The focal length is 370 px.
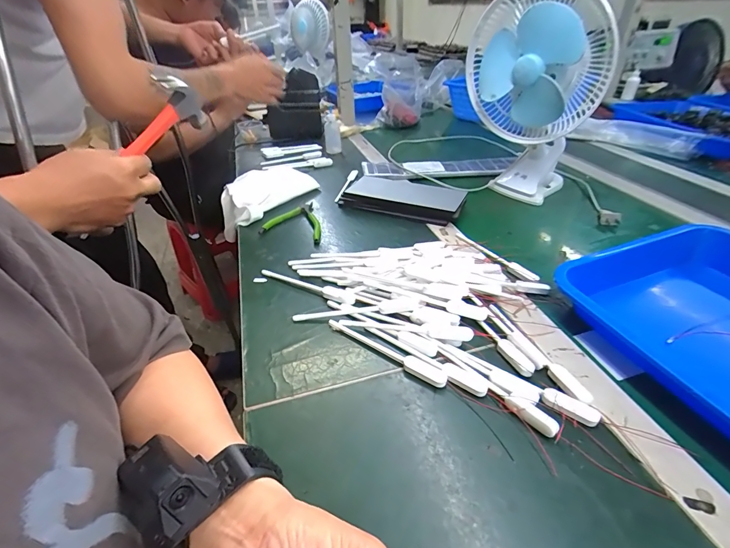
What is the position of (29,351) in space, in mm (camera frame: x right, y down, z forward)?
(-170, 39, 186)

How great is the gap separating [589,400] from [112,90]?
2.243ft

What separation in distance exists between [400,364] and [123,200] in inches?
14.10

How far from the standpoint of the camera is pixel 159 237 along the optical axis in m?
1.729

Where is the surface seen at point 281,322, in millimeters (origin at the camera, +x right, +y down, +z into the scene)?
(-98, 56, 428)

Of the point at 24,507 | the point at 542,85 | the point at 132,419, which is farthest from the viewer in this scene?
the point at 542,85

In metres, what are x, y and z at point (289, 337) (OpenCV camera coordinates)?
(-0.084, 0.071, 0.410)

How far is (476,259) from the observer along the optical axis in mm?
483

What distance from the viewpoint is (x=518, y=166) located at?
0.675m

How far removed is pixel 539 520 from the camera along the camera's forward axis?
26.2 cm

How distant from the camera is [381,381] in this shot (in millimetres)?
357

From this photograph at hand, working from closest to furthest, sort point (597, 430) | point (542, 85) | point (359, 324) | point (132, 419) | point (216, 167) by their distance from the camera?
1. point (132, 419)
2. point (597, 430)
3. point (359, 324)
4. point (542, 85)
5. point (216, 167)

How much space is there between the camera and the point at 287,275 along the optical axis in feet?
1.636

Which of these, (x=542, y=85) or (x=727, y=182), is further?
(x=727, y=182)

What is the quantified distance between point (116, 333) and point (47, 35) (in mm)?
608

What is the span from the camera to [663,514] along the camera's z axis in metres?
0.261

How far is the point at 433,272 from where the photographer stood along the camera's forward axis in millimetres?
447

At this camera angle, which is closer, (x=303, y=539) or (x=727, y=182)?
(x=303, y=539)

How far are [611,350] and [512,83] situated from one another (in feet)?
1.368

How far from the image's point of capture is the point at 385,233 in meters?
0.581

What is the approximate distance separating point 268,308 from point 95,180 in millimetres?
229

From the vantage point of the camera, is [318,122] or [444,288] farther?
[318,122]

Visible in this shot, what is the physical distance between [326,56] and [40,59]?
1266 millimetres
